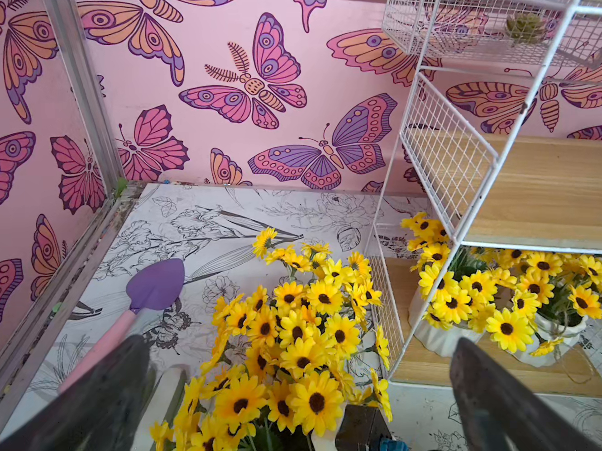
[request] what sideways move puts the gripper in line with the shelves at pixel x=585, y=192? No need to be exact. Write numbers in words.
[reply] right by eleven inches
[request] Lateral shift needed to align the end effector with the purple trowel at pixel x=155, y=286? No need to be exact. Write numbers in words.
[reply] left by nine inches
[request] What is the forward (approach-axis) distance from the jaw tips to the purple trowel at pixel x=155, y=286? No need to be exact. Write numbers in words.
[reply] eleven inches
[request] How far forward along the gripper's pointing direction does the shelves at pixel x=585, y=192 sit relative to the gripper's fingertips? No need to be exact. Write numbers in words.
[reply] eight inches
